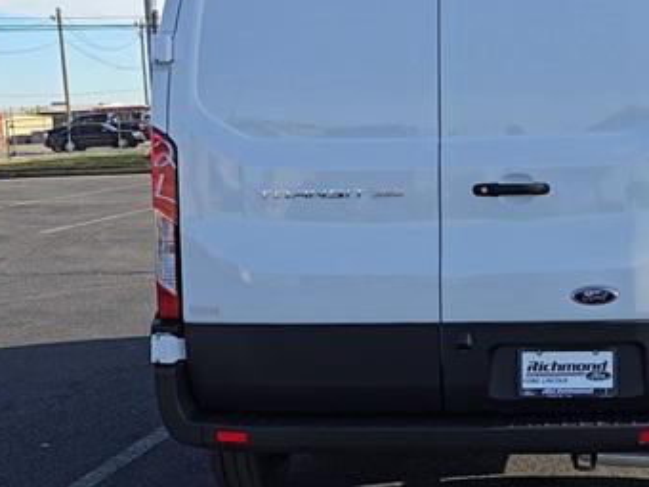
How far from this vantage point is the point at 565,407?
378cm

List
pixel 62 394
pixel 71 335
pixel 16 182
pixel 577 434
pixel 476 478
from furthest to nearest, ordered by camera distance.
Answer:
pixel 16 182 > pixel 71 335 > pixel 62 394 > pixel 476 478 > pixel 577 434

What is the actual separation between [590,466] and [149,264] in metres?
8.54

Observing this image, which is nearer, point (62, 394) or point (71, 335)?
point (62, 394)

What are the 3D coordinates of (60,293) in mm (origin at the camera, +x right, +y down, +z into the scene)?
(-2508, 471, 10699)

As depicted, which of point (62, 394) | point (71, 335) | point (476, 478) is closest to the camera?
point (476, 478)

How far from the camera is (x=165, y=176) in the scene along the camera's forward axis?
390 cm

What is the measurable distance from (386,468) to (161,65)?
2.26 metres

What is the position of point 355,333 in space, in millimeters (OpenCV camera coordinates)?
(106, 304, 3820)

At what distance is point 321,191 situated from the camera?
3.76m

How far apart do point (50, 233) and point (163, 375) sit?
41.9 ft

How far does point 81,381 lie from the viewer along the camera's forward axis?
710cm

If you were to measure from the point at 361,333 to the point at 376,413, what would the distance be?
300 mm

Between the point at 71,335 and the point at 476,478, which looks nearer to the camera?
the point at 476,478

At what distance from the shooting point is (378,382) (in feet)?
12.6

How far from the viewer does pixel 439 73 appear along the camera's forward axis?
3732mm

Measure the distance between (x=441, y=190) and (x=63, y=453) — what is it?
9.13 ft

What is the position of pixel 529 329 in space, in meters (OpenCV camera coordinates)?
(0.68, 0.28, 3.74)

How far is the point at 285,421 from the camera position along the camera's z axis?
390 centimetres

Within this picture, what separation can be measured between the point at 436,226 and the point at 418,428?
682mm

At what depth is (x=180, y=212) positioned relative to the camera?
389 cm

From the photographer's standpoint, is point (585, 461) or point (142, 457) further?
point (142, 457)

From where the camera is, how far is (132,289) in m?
10.7
